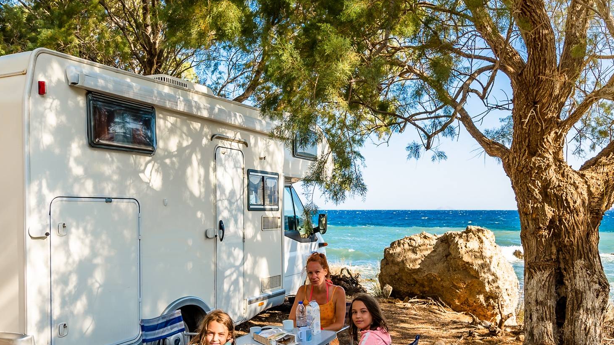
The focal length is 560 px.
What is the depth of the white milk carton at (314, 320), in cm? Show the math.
Edges: (312, 300), (314, 335)
True size: about 27.0 cm
Size in the image = sqrt((314 - 312)^2 + (335 - 300)^2) = 35 px
Distance = focal length * true size / size in the image = 560 * 27.0 / 35 = 432.0 cm
